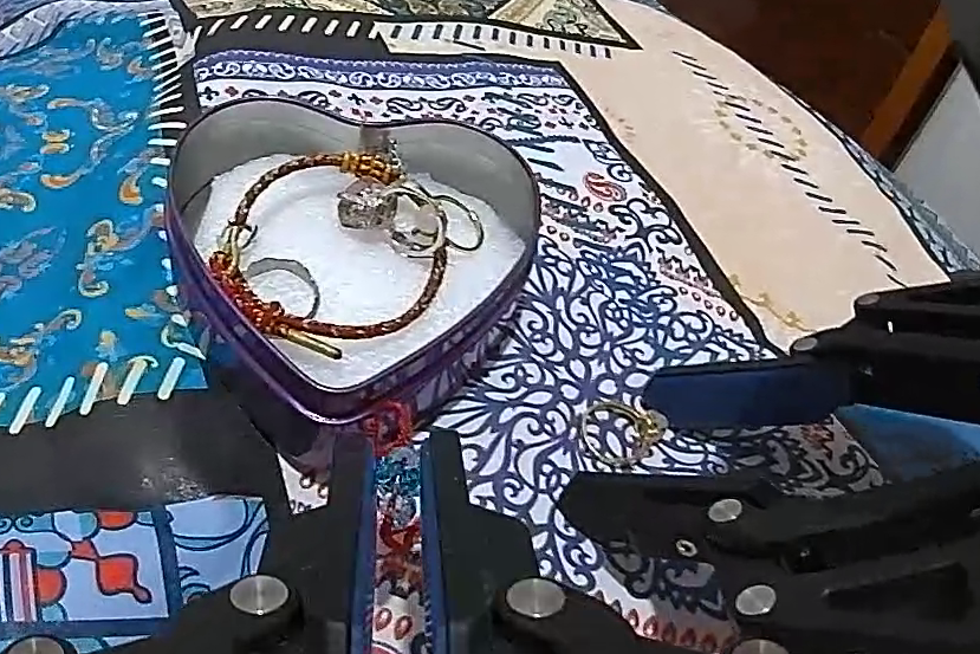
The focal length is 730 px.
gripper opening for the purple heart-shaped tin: 0.08 m.
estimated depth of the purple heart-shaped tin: 0.16 m.
